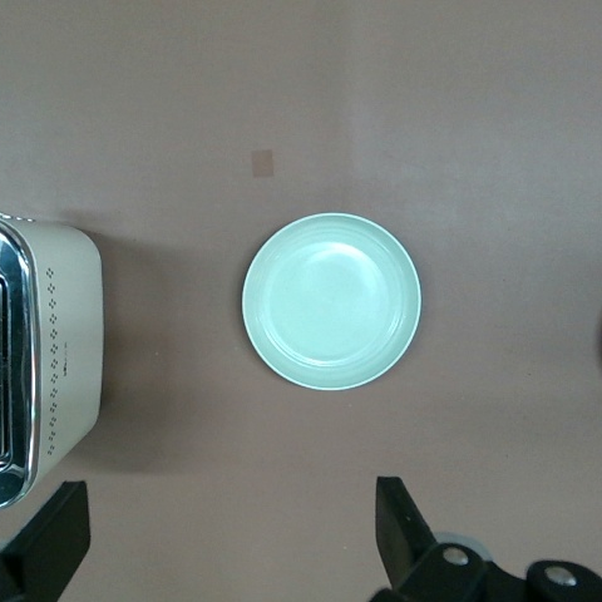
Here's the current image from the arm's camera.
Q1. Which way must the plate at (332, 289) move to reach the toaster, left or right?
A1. left

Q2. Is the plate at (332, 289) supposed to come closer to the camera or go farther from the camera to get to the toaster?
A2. closer

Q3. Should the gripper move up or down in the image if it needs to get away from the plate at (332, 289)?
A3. down

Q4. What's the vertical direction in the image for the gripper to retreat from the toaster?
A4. down

